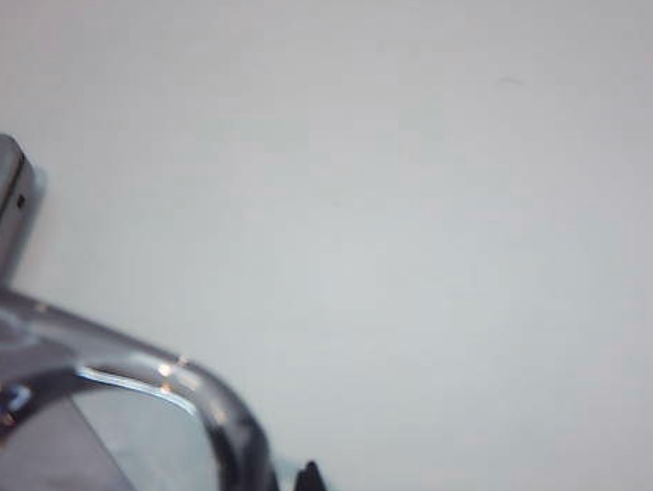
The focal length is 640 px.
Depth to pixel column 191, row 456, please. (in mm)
163
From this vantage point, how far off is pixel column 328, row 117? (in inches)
9.2
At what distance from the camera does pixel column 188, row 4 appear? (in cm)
28.4
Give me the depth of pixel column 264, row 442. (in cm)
16.1
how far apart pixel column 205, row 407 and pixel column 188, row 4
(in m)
0.190
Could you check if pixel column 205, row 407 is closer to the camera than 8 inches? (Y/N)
Y
